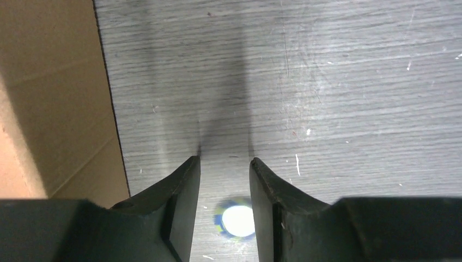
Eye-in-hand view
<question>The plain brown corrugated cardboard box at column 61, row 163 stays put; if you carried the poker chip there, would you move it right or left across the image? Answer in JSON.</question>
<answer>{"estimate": "left"}</answer>
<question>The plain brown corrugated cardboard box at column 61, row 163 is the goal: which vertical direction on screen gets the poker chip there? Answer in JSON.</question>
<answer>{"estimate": "up"}</answer>
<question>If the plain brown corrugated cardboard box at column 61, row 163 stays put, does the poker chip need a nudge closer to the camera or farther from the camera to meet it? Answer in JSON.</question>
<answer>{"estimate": "closer"}</answer>
